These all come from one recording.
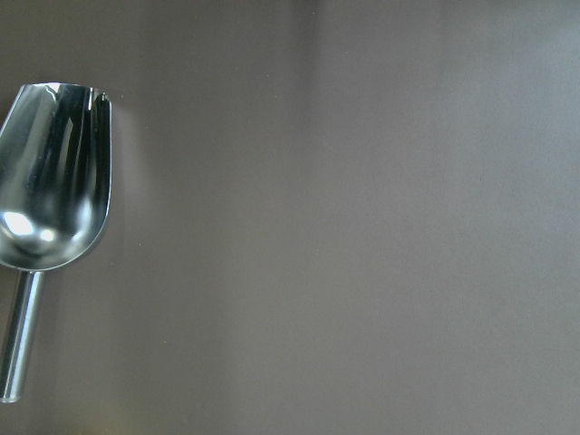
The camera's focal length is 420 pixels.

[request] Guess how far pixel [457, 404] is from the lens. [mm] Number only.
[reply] 360
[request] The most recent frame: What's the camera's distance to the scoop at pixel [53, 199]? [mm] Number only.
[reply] 318
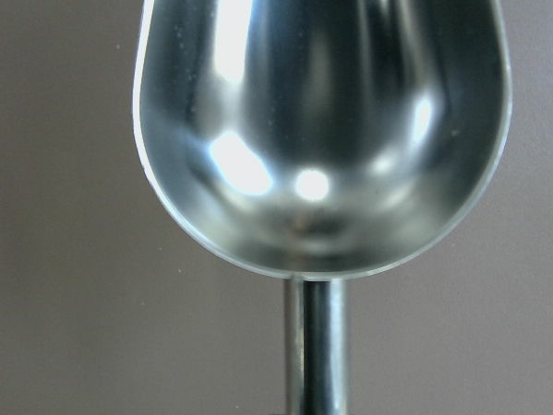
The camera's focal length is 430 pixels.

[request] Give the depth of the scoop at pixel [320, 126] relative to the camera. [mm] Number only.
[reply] 143
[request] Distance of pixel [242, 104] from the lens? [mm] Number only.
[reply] 141
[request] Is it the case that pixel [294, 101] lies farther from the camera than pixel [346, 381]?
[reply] Yes
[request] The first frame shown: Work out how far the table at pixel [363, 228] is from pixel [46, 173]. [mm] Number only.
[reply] 251
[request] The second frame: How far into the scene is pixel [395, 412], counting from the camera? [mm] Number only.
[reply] 238
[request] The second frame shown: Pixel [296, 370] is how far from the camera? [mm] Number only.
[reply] 110
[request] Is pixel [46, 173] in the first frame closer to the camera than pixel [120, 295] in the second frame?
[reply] No
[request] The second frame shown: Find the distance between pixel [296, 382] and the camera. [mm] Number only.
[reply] 109
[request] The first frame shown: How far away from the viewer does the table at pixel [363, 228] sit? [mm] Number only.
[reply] 348
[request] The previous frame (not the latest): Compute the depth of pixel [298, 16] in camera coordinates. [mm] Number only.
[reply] 336
